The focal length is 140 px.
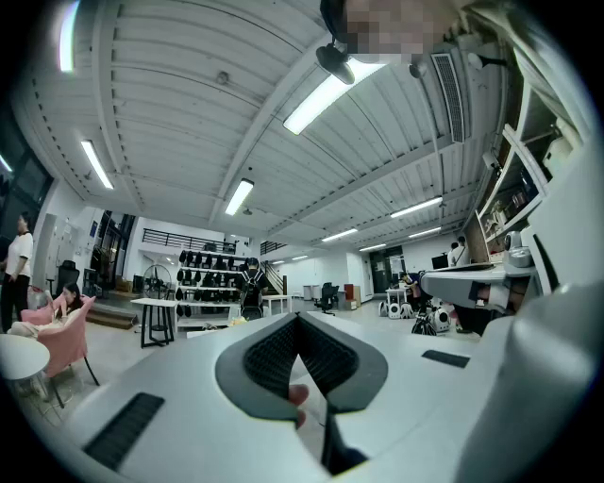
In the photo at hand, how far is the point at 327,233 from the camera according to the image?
4611 mm

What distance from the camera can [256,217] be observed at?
12.037 feet

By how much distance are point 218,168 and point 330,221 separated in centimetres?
291.7

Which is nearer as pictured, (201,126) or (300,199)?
(201,126)

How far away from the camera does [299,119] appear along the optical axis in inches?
42.58

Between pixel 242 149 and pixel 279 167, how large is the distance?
0.670 metres

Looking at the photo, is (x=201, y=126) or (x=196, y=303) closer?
(x=201, y=126)

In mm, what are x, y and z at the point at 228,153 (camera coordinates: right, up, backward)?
(-998, 1265, -1718)

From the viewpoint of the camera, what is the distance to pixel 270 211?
3.405 m

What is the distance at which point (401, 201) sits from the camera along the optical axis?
2.805 m

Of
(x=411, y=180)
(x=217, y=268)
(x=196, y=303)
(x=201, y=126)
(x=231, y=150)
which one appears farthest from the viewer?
(x=217, y=268)

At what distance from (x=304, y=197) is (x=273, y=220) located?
132.2cm

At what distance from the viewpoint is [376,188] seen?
2.477 m

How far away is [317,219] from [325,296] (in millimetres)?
2306

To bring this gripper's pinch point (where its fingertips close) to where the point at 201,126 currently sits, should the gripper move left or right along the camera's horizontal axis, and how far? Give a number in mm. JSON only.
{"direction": "left", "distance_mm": 1208}

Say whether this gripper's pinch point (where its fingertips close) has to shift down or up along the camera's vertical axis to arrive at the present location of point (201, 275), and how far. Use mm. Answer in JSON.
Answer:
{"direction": "down", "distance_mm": 766}

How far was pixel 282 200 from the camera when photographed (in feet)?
9.658

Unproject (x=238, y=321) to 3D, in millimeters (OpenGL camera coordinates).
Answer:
(-453, -595, -938)

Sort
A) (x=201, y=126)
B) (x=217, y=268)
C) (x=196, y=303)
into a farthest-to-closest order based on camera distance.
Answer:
(x=217, y=268), (x=196, y=303), (x=201, y=126)

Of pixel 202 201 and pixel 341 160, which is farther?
pixel 202 201

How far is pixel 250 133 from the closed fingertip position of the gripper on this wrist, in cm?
186.1

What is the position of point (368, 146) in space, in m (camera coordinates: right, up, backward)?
(0.958, 1.315, -1.633)

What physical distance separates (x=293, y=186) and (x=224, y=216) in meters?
2.150

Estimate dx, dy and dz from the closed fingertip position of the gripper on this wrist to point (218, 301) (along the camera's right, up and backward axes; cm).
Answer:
(-193.9, -138.1, -290.2)

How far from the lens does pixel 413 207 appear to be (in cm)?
284.0

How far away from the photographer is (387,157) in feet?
5.753

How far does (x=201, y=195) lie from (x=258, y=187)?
1.302 metres
